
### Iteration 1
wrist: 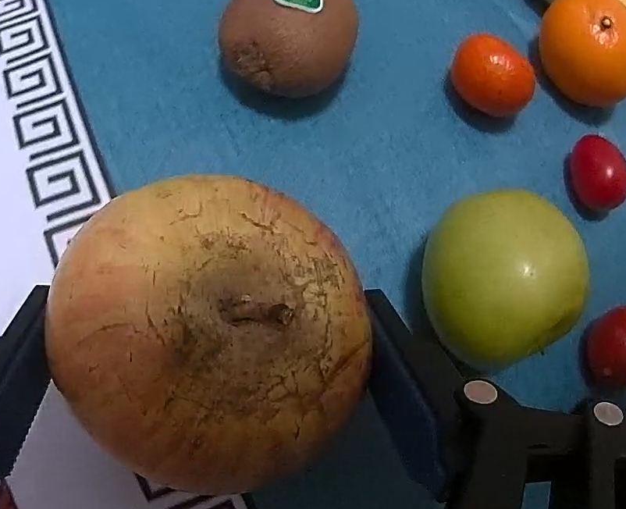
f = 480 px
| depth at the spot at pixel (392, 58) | 0.199m |
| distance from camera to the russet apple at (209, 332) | 0.078m |
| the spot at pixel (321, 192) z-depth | 0.167m |

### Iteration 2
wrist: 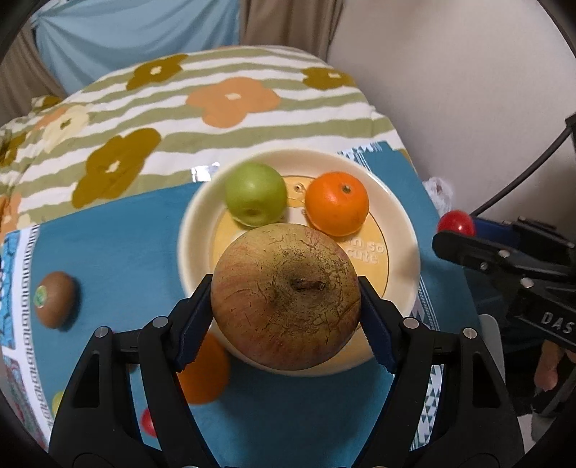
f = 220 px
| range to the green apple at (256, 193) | 0.161m |

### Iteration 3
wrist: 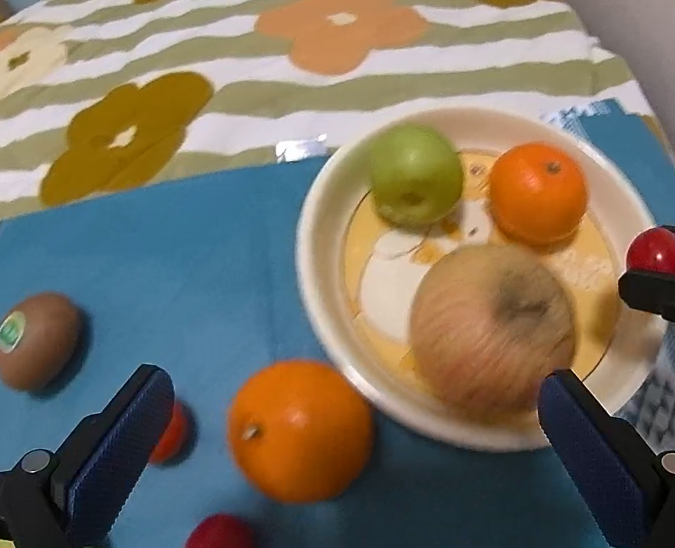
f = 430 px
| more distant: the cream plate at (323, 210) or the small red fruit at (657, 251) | the cream plate |

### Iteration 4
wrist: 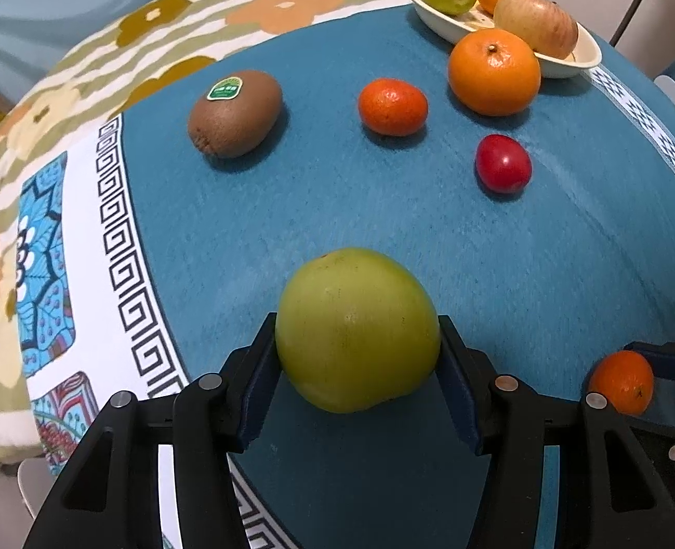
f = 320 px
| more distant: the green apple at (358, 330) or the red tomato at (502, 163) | the red tomato |

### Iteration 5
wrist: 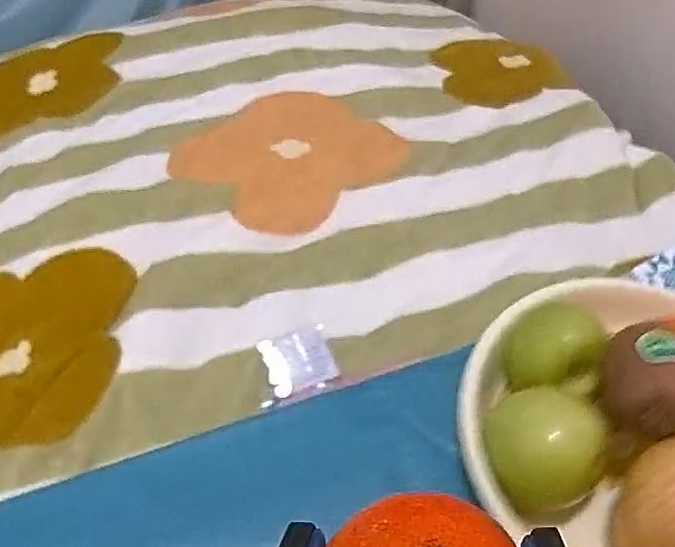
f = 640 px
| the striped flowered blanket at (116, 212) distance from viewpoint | 0.703m |
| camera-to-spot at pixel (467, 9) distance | 1.384m |
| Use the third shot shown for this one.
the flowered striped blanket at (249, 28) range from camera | 0.642m |
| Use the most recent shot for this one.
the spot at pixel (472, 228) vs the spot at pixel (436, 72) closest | the spot at pixel (472, 228) |
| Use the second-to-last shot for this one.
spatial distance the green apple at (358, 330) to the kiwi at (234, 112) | 0.124m |
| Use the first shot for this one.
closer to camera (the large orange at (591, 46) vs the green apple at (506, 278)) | the green apple |
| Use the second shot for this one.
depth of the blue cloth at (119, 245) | 0.173m |
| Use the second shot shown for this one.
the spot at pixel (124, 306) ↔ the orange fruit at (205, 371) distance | 0.109m |
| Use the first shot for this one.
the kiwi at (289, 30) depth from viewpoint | 0.146m |
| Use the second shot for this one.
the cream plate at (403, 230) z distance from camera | 0.187m |
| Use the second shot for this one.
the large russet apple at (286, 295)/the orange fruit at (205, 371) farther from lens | the orange fruit |
